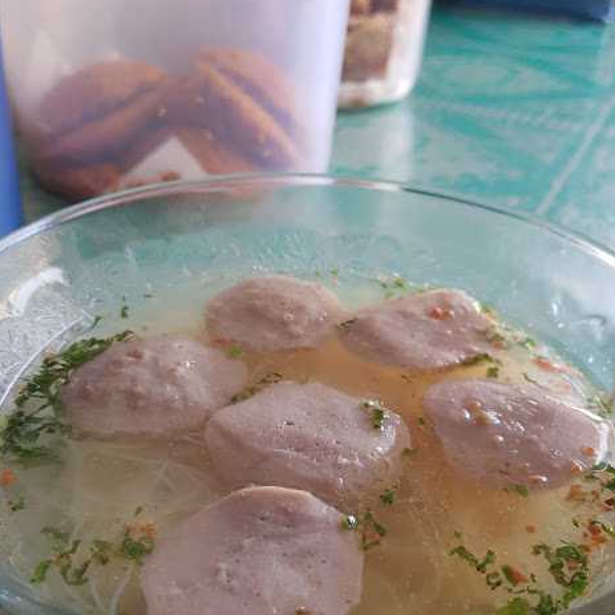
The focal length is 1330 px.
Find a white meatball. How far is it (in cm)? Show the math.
Position in the image: (255, 573)
Opposite edges: (144, 591), (361, 557)
Apparent size = √((361 - 144)² + (591 - 557)²) = 220 px
Physical size ≈ 3.8 cm
Distance from the camera = focal length × physical size / apparent size = 1330 × 3.8 / 220 = 23.0 cm
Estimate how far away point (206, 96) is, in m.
0.328
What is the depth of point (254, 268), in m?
0.316
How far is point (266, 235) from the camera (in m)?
0.320
